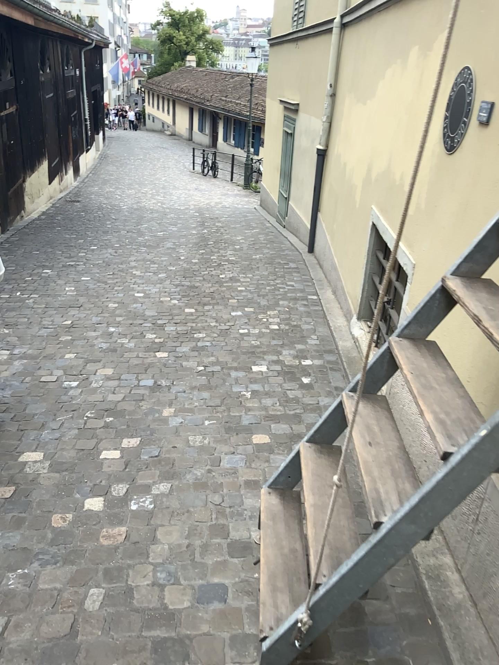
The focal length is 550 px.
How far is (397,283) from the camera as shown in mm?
3598

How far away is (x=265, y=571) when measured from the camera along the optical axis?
1.66m

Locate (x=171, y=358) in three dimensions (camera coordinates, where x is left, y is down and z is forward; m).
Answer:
(0.53, 0.23, 3.78)

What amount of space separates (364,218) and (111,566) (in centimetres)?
338

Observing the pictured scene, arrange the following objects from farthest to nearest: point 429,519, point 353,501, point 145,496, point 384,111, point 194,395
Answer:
1. point 384,111
2. point 194,395
3. point 145,496
4. point 353,501
5. point 429,519

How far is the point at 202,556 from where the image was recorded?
196 centimetres

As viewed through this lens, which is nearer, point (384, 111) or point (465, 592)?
point (465, 592)

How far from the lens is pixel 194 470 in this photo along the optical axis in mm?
2482

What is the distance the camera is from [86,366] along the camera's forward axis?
3.63 metres

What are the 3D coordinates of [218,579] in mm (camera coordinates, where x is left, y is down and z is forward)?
(101, 854, 1858)

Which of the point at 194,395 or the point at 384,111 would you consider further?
the point at 384,111

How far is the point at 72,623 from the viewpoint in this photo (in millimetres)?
1674

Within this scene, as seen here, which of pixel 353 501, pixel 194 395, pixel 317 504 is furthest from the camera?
pixel 194 395

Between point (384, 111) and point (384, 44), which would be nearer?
point (384, 111)

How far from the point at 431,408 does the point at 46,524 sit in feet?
5.02

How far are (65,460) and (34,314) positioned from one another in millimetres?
2426

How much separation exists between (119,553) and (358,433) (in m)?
1.02

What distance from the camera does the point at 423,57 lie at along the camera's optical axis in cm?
305

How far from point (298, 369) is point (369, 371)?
1887mm

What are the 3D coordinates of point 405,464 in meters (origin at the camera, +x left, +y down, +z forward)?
(-0.40, 0.36, 1.42)

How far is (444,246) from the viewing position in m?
2.31

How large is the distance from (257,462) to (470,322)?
3.79 feet

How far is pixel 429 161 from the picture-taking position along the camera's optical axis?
263 centimetres
